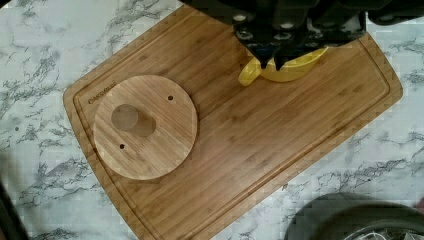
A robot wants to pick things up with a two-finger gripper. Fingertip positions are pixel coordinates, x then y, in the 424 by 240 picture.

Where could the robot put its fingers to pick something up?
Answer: [[126, 141], [143, 101]]

